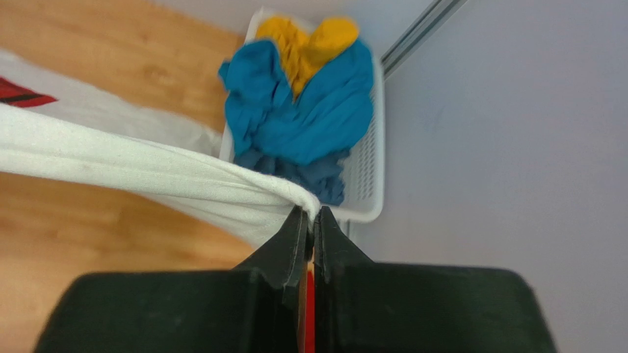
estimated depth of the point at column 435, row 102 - 51 centimetres
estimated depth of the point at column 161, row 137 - 50 centimetres
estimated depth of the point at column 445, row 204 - 44 centimetres
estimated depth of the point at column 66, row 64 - 49 centimetres
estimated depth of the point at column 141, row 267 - 44 centimetres
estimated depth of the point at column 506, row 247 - 34 centimetres
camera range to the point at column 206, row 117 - 55 centimetres
